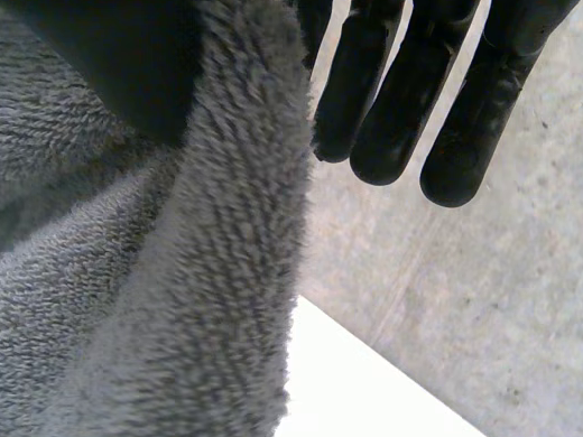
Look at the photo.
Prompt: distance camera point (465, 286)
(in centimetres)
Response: About 64.6 cm from the camera.

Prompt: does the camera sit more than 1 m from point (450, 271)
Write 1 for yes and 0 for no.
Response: 0

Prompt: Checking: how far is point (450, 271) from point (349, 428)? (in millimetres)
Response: They're about 267 mm apart.

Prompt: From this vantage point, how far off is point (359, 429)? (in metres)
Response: I'd say 0.559 m.

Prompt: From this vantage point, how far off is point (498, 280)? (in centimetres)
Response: It's roughly 62.0 cm from the lens.

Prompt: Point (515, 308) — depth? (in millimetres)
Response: Depth: 606 mm.

